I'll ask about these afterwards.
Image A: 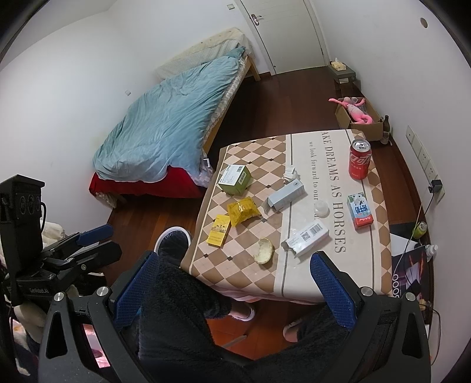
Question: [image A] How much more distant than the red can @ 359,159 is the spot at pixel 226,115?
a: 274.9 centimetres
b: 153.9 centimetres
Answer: b

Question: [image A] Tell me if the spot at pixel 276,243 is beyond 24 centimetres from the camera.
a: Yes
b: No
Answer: a

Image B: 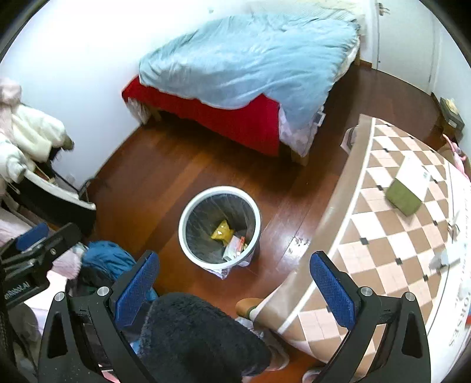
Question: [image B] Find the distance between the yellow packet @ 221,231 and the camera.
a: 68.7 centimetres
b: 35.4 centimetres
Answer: a

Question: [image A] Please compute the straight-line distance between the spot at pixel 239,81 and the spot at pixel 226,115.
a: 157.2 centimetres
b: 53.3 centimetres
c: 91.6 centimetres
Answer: b

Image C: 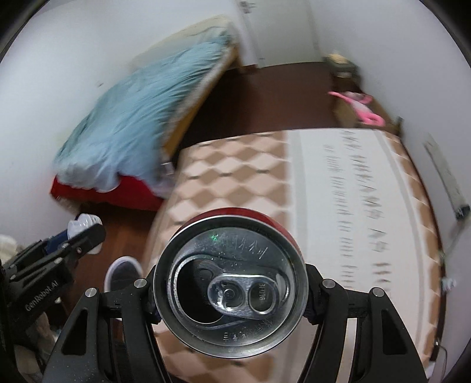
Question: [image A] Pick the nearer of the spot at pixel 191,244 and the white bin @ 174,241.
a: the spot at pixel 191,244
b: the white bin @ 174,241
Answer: a

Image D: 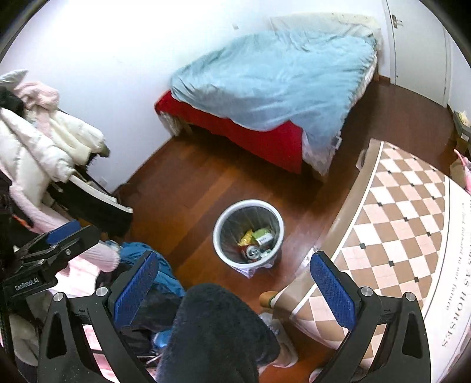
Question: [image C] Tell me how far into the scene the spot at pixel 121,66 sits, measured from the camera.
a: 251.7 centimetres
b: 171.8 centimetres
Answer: b

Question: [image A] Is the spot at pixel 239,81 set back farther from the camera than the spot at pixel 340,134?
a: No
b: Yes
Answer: b

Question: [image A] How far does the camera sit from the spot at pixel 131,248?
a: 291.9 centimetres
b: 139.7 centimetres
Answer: b

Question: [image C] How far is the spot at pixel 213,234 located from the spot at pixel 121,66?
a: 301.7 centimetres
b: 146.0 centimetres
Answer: a

